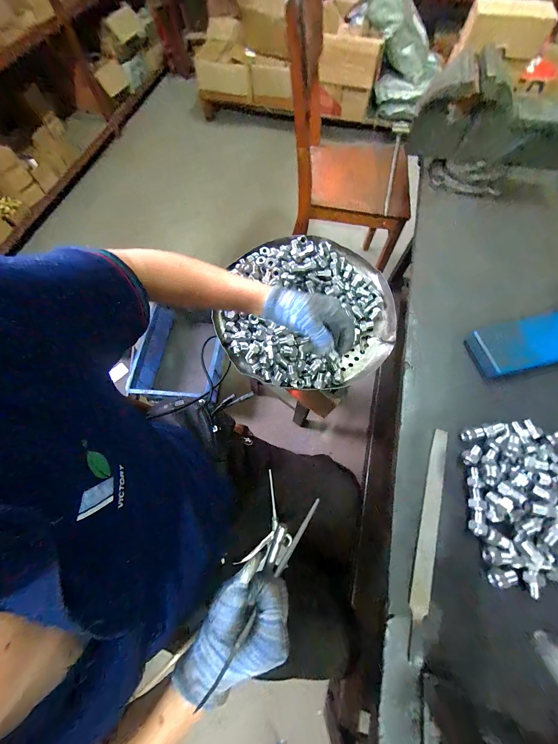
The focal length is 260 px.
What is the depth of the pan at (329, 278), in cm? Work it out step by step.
Edge pixels: (212, 315), (396, 315)
Real size ≈ 39.1 cm
Size in pixels = 396 − 212 = 184 px
Depth = focal length × real size ÷ size in pixels = 260 × 39.1 ÷ 184 = 55.2 cm
